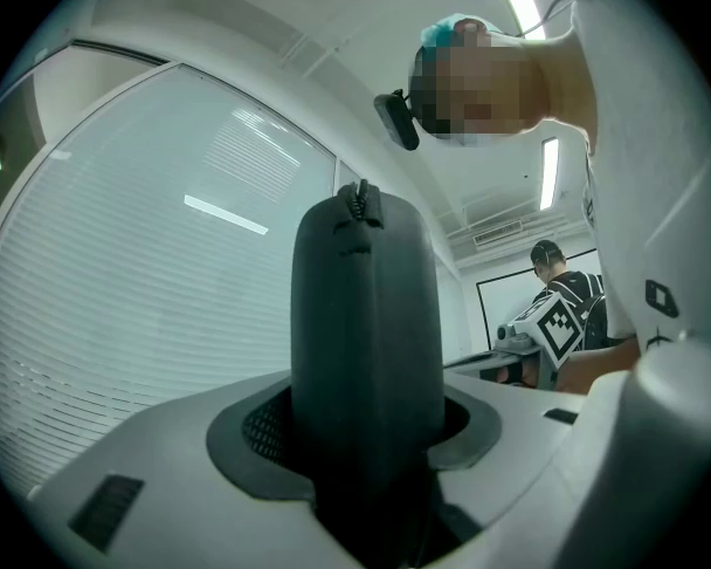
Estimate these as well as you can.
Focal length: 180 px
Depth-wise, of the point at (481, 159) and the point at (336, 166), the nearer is the point at (336, 166).
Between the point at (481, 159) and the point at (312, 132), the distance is 2.35 m.
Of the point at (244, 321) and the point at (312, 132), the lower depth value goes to the point at (244, 321).
